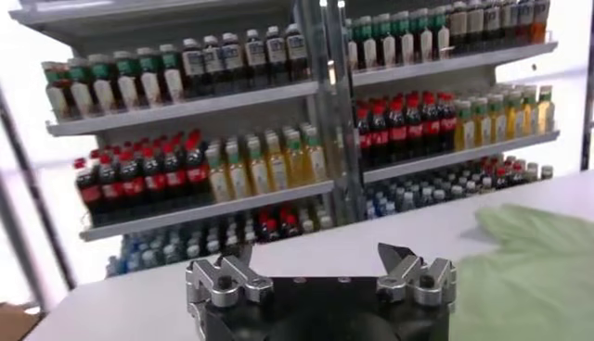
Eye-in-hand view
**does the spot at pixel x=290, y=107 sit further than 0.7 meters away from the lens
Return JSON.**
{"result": true}

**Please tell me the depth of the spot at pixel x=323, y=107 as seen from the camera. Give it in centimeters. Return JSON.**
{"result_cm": 107.6}

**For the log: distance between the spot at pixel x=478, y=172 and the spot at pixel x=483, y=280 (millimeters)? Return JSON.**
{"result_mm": 1150}

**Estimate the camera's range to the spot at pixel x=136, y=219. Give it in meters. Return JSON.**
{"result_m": 1.055}

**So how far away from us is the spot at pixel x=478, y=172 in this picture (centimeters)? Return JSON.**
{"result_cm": 138.6}

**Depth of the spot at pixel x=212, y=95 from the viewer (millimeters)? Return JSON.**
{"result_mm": 1060}

